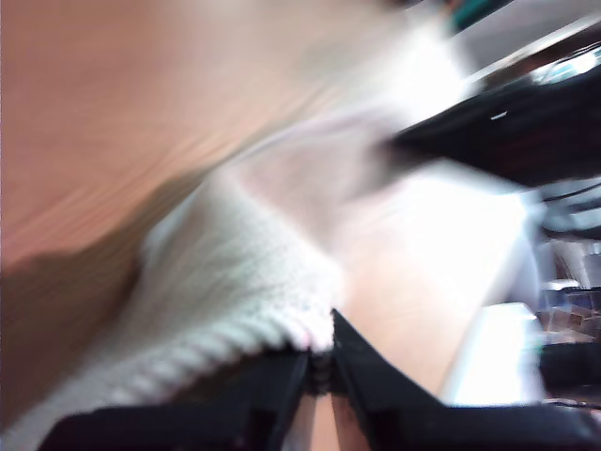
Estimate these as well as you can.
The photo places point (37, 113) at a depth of 7.8 inches.
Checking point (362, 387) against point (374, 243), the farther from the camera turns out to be point (374, 243).
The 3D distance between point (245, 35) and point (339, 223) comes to 6.2 inches.
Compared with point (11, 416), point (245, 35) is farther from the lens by 6.4 inches.
